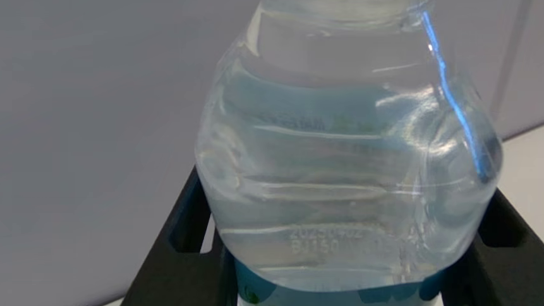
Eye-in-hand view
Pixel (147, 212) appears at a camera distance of 0.259 m.
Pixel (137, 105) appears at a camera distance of 0.212 m.
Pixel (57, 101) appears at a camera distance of 0.197 m.
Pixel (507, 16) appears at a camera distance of 0.273 m.
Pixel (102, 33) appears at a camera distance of 0.185 m.
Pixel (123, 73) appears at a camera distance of 0.200 m.
